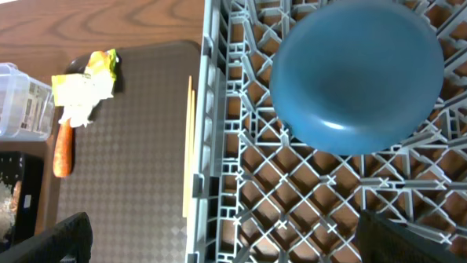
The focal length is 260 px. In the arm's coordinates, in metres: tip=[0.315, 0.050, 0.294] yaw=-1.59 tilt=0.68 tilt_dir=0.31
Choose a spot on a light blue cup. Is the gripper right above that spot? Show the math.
Light blue cup: at (357, 73)
Where the gripper would land: (277, 204)
Gap right in the picture ≈ 0.097 m
Gap up in the picture ≈ 0.145 m
Picture right, in the arm's axes = (cos(yaw), sin(yaw)) = (cos(-1.59), sin(-1.59)) = (-0.019, -1.000)
Picture up, in the arm's axes = (-sin(yaw), cos(yaw)) = (1.000, -0.019)
Move = gap right × picture right + gap up × picture up = 0.097 × (-0.019, -1.000) + 0.145 × (1.000, -0.019) = (0.143, -0.100) m
Target = tip + move = (0.315, 0.050) + (0.143, -0.100) = (0.458, -0.050) m
Distance to move = √(0.143² + (-0.100)²) = 0.174 m
Lined up (within 0.02 m)? 0.174 ≥ 0.02, so no
